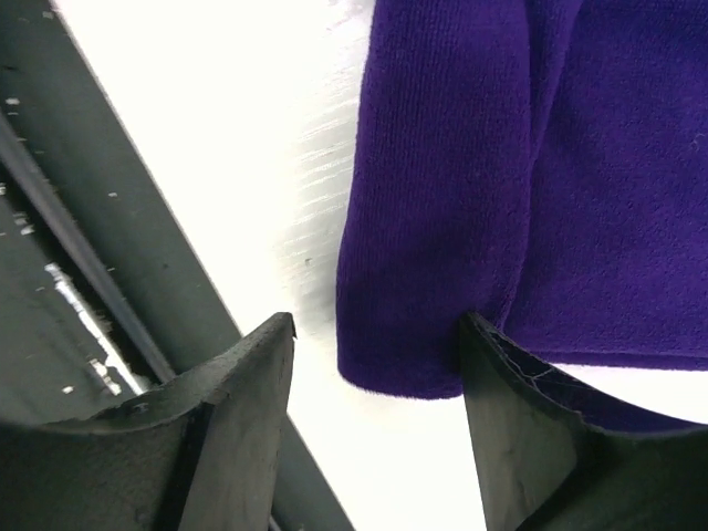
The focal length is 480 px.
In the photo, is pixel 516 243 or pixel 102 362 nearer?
pixel 516 243

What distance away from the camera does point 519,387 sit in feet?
0.280

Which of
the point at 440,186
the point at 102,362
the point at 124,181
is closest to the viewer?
the point at 440,186

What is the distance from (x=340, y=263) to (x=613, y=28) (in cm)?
10.4

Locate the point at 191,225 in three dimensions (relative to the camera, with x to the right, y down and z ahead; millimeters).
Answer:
(-52, -13, 156)

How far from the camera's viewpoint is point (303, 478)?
0.194m

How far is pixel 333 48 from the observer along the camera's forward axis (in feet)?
0.445

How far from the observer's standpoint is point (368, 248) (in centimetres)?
13.7

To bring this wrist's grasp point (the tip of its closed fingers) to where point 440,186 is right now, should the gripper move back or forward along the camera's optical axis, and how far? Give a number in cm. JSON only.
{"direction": "back", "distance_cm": 1.9}

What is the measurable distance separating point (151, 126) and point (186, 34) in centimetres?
2.8

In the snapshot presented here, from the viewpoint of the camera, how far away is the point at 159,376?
7.02 inches

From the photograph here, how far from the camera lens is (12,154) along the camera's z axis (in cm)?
15.0

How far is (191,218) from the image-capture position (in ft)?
0.509

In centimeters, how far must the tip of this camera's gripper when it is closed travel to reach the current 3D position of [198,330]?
6.4

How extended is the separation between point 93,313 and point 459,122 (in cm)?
13.6

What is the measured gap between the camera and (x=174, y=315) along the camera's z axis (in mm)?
168

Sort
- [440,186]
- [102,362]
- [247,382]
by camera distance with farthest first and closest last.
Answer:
[102,362], [440,186], [247,382]

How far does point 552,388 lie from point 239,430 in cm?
5.9

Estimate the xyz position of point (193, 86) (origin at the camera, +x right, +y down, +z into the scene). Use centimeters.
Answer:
(-4.6, -5.2, 14.0)

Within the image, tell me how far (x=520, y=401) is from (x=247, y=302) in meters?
0.107

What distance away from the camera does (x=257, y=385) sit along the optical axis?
0.103 metres

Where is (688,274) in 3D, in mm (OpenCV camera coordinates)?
(113, 3, 155)

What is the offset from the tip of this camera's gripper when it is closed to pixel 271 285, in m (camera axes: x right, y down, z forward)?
(-0.034, -0.010, 0.014)

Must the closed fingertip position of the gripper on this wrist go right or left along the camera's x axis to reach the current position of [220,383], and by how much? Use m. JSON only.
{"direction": "left", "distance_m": 0.031}

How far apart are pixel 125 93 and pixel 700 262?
0.622 feet

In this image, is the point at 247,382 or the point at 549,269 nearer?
the point at 247,382
